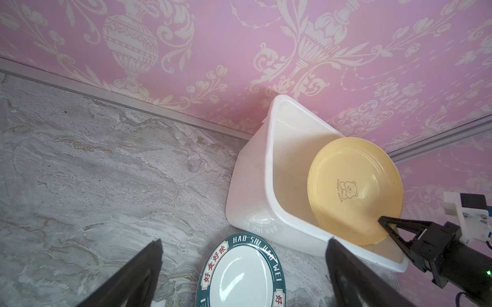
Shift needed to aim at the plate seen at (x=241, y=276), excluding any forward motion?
0.5 centimetres left, 26.1 centimetres down
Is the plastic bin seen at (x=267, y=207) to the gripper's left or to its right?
Right
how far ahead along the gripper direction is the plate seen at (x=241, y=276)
12.9 centimetres
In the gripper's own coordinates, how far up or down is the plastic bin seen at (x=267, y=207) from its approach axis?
7.4 centimetres down
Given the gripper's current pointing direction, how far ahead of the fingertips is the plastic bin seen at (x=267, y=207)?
10.6 centimetres
